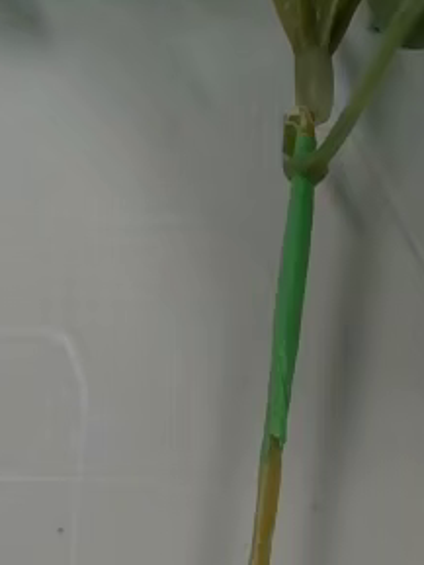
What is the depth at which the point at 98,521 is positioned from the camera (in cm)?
11.0

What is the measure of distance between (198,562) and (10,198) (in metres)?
0.063

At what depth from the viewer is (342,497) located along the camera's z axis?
0.346ft

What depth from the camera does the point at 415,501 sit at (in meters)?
0.105

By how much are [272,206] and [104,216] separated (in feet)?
0.086

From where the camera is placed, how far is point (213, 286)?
11.7 centimetres

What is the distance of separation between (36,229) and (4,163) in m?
0.013

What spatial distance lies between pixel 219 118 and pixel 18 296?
0.043m

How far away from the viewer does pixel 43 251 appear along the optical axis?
0.397 ft

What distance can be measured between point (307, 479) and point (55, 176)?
0.061 metres

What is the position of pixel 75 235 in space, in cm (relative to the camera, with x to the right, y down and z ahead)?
(-2.1, -0.7, 12.1)

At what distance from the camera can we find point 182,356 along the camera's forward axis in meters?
0.115

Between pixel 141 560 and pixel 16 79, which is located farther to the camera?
pixel 16 79

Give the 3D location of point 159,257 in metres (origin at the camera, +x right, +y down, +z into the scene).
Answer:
(-0.008, -0.004, 0.120)

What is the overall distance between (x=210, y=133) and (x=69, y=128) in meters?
0.023

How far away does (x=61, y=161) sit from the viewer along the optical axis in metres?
0.125

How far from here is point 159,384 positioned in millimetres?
114

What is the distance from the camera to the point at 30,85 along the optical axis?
130 millimetres

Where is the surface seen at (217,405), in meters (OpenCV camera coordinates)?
(0.001, 0.018, 0.112)
